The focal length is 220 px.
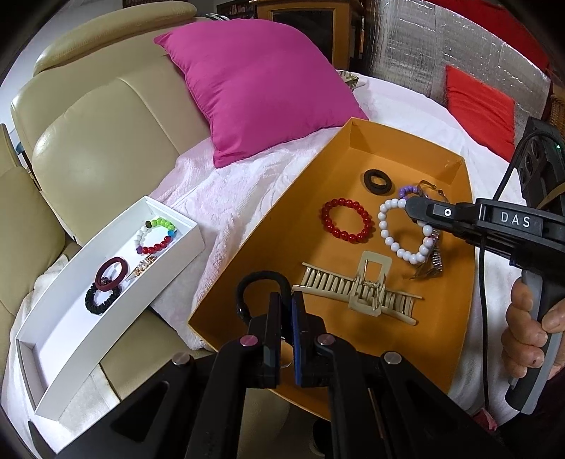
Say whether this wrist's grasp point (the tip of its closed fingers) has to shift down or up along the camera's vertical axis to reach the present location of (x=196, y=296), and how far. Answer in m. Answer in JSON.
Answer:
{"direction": "down", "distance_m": 0.023}

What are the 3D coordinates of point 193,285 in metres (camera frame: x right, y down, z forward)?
(-0.103, 0.051, 0.236)

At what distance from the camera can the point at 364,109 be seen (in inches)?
20.34

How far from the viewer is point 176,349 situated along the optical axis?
0.201 meters

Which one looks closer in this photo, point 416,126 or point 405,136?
point 405,136

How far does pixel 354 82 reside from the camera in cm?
47.1

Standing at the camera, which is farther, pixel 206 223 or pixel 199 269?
pixel 206 223

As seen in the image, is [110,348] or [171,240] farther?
[171,240]

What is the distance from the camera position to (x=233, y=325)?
7.52 inches

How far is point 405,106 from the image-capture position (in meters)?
0.476

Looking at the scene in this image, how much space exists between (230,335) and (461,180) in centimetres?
36.2

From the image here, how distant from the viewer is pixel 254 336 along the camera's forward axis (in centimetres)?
8.1

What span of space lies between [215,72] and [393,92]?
549mm

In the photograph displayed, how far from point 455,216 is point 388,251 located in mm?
103

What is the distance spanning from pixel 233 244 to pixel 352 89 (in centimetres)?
57.8

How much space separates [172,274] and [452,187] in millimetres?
424

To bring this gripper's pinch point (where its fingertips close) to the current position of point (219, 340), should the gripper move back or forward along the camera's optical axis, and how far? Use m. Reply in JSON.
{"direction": "forward", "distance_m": 0.038}

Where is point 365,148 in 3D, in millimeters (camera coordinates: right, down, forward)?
(144, -162, 330)

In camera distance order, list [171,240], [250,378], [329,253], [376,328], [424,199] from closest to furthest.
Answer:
[250,378]
[424,199]
[376,328]
[329,253]
[171,240]

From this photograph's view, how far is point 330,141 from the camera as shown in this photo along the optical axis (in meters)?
0.255

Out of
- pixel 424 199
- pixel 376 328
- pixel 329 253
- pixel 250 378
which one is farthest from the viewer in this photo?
pixel 329 253

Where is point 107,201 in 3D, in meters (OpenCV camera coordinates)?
(-0.291, -0.069, 0.271)

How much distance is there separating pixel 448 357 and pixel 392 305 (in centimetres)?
7.9

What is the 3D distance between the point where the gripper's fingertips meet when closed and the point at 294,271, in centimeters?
9.0

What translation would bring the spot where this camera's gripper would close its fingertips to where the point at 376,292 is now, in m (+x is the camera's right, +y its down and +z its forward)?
(0.073, 0.004, 0.023)

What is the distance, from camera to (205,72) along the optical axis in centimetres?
26.7

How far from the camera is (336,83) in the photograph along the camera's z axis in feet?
1.245
